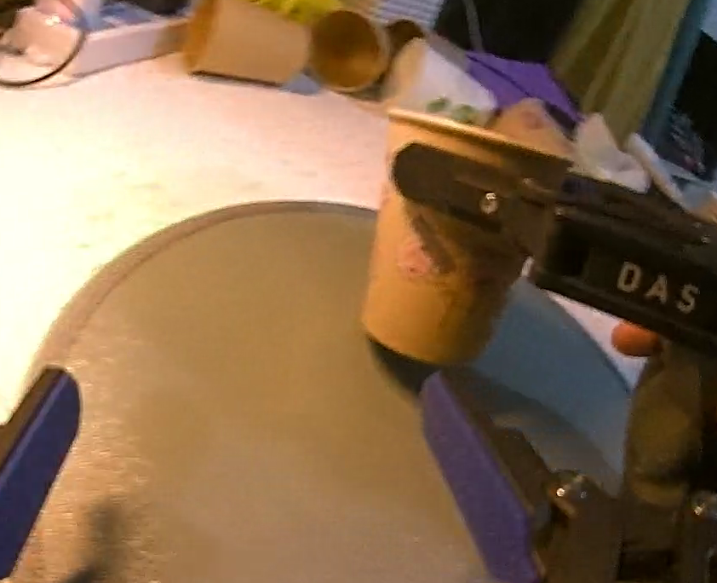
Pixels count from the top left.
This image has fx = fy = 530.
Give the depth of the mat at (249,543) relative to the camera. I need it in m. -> About 0.136 metres.
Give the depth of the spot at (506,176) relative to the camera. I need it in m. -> About 0.147 metres.
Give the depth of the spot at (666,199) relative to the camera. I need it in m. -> About 0.543 metres.
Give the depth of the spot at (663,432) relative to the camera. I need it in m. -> About 0.147 metres.
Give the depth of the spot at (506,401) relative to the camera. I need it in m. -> About 0.230 metres.
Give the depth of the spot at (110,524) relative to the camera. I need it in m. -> About 0.119 metres.
